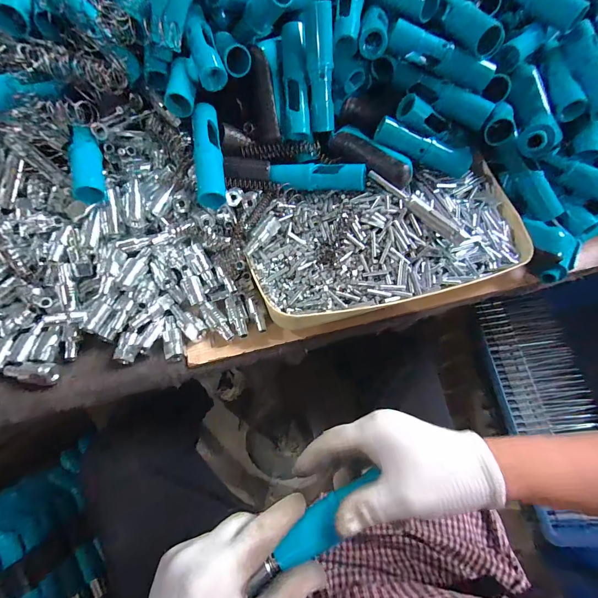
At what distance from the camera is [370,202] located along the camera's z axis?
377 millimetres

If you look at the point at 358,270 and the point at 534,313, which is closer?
the point at 358,270

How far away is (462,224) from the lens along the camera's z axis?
383 mm

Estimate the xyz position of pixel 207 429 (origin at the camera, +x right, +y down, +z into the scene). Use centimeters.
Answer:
(-25.6, 36.3, 89.8)

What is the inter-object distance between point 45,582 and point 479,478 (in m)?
0.89

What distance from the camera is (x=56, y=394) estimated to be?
345mm

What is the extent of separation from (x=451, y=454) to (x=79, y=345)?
0.39 meters

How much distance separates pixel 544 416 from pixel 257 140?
64.1 centimetres

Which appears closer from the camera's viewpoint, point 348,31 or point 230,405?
point 348,31

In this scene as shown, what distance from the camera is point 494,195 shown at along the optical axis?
0.42m

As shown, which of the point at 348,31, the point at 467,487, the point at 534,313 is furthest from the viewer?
the point at 534,313

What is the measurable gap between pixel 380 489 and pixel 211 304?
0.838 feet

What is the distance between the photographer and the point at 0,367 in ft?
1.14

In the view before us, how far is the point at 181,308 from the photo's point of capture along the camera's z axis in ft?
1.25

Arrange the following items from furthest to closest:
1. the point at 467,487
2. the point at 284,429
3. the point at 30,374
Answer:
the point at 284,429
the point at 30,374
the point at 467,487

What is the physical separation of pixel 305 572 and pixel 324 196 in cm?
36.7

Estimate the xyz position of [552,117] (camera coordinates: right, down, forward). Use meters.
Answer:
(0.306, -0.219, 0.389)

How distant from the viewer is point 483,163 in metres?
0.43

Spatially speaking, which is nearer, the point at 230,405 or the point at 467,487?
the point at 467,487

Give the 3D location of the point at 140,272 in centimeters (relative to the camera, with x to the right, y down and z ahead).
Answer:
(-17.6, -2.9, 35.7)

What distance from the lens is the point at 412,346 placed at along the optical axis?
1.853 feet

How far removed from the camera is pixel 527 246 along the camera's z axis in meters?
0.40

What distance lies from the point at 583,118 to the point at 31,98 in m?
0.65
